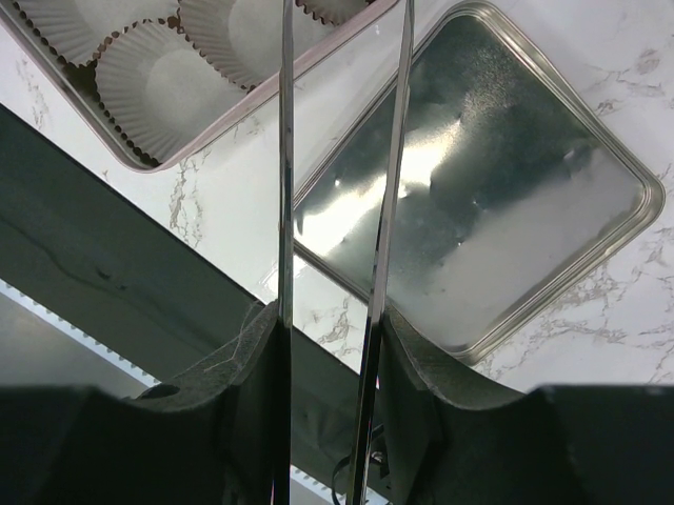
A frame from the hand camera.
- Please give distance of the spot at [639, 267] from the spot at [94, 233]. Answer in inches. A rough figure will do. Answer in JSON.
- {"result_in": 15}
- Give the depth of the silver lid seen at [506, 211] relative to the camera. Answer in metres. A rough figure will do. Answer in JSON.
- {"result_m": 0.28}
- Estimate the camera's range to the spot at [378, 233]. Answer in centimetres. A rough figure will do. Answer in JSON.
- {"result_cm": 28}
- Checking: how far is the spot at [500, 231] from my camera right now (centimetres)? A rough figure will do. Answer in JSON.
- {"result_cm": 28}
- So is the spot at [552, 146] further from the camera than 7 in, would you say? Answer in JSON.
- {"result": true}
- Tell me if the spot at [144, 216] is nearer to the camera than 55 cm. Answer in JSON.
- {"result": true}
